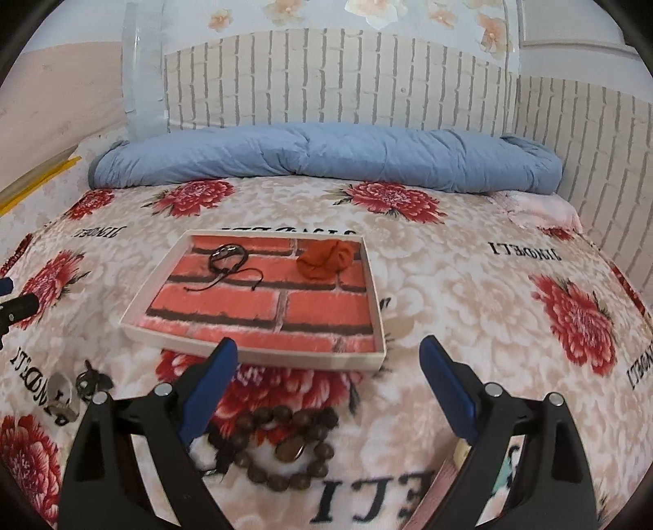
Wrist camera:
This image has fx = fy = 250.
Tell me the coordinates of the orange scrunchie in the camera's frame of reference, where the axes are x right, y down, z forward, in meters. (-0.003, -0.013, 0.361)
